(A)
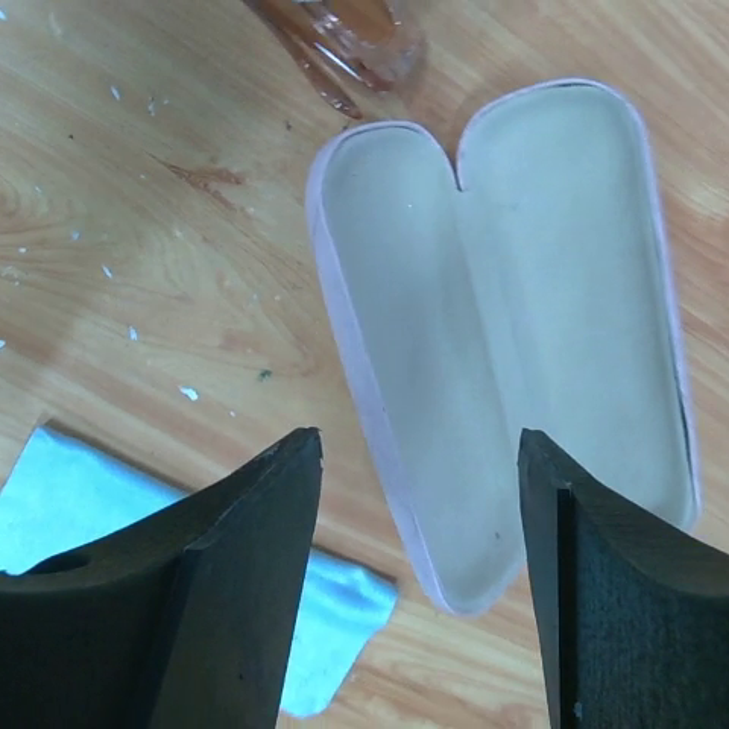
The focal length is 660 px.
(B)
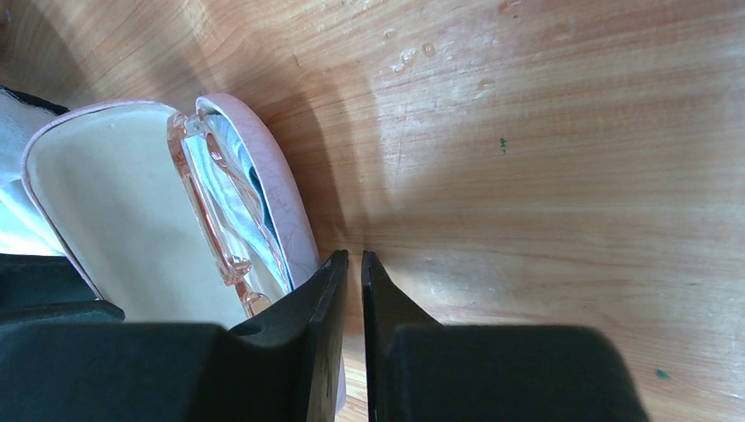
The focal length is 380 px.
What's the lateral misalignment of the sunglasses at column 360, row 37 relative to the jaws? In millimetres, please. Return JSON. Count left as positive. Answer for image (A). {"left_mm": 21}
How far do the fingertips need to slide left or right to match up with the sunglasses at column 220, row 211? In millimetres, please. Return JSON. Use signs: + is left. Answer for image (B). {"left_mm": 54}
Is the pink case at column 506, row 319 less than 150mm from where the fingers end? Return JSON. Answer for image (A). {"answer": true}
